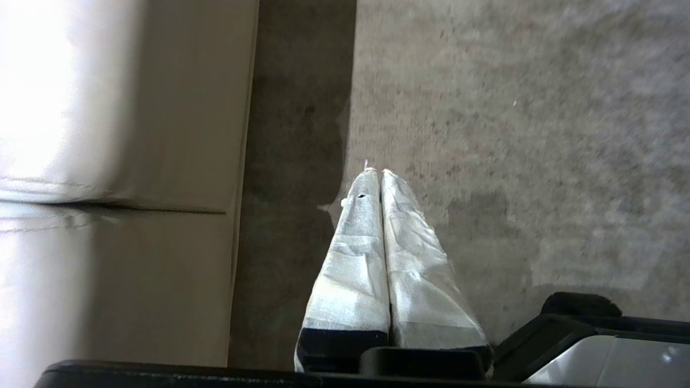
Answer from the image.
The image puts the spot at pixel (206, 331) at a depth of 355 millimetres.
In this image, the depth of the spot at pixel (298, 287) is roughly 589 millimetres.
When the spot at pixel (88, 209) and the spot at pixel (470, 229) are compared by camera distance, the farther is the spot at pixel (470, 229).
